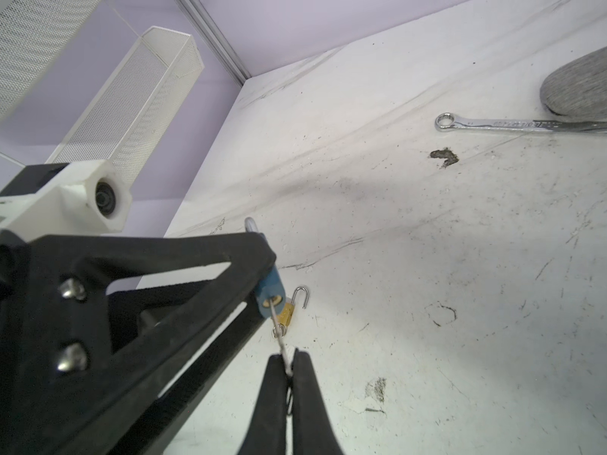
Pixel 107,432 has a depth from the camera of 6.1 cm.
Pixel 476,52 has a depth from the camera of 35.0 cm.
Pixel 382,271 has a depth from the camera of 28.8 cm.
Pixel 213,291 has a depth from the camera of 8.3 cm.
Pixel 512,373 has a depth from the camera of 20.8 cm.
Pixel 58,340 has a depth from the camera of 6.3 cm.
